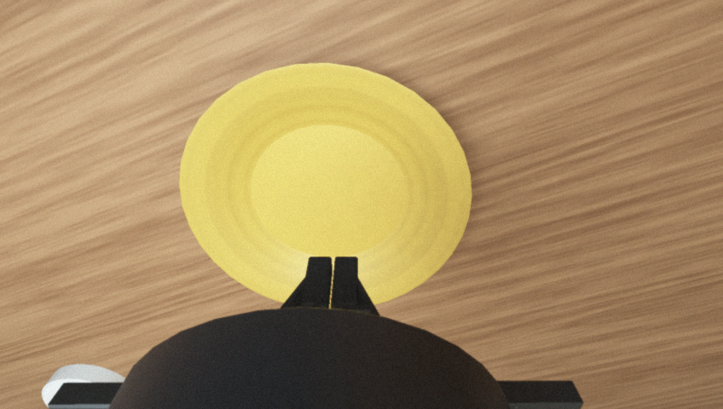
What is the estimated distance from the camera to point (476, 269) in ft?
1.09

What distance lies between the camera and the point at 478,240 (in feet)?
1.03

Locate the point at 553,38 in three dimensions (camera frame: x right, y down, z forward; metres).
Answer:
(0.117, -0.101, 0.229)

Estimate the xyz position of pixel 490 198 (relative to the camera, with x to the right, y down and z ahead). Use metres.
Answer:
(0.100, -0.005, 0.291)

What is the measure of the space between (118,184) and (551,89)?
0.32 meters

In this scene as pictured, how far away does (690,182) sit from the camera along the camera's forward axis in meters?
0.28

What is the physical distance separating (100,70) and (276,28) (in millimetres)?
118

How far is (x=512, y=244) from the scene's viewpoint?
0.32 m

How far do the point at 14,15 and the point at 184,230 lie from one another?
169mm

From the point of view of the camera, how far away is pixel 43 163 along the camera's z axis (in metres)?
0.27

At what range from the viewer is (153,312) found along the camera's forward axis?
36.1cm

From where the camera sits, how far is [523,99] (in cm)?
24.9

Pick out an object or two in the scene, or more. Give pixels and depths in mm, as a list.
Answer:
- plate [325,180]: 278 mm

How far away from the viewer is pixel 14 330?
0.38m

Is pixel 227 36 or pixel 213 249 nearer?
pixel 227 36

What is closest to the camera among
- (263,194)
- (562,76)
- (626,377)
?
(562,76)

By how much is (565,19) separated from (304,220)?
0.22m

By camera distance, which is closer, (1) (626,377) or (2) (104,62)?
(2) (104,62)
